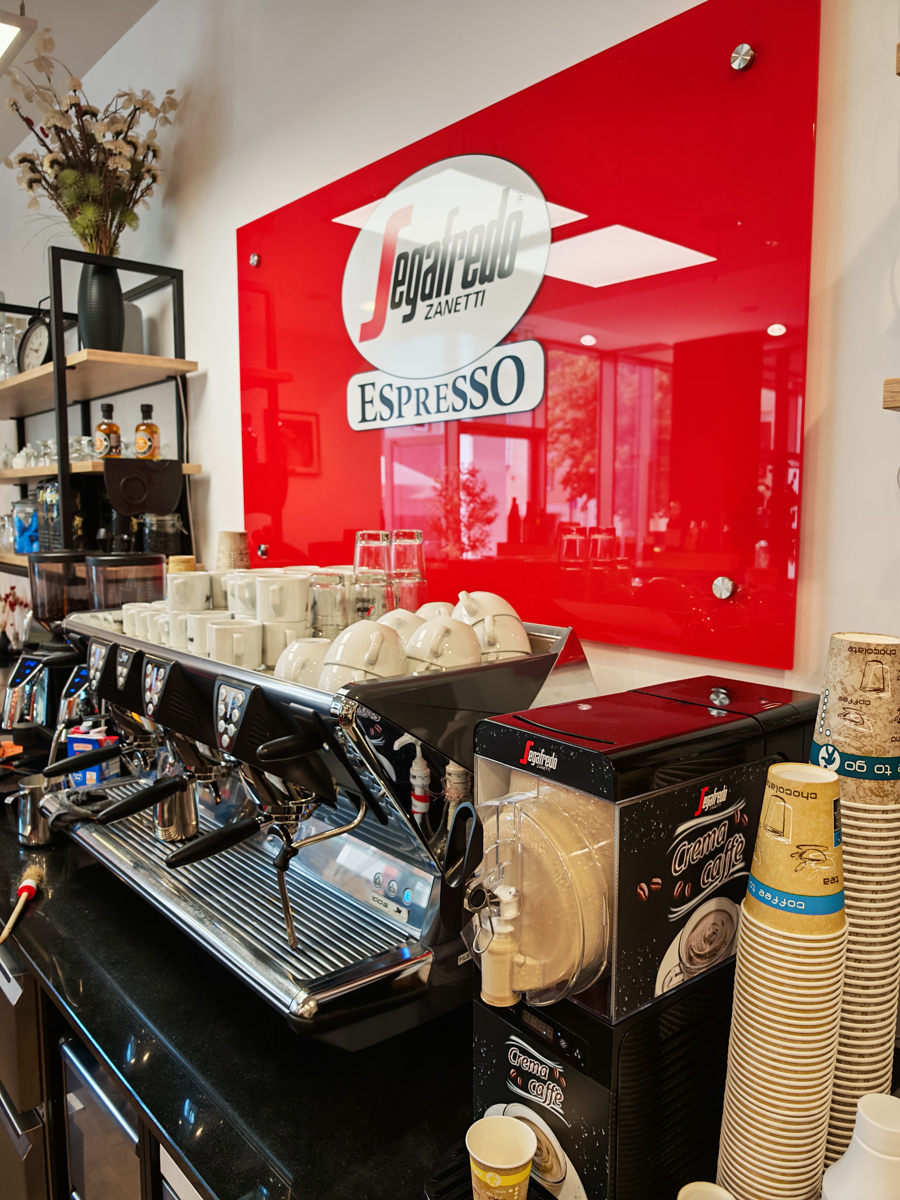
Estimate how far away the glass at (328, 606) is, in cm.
133.7
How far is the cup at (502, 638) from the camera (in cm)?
129.7
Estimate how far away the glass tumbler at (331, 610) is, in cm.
133.7
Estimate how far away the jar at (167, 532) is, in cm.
256.1
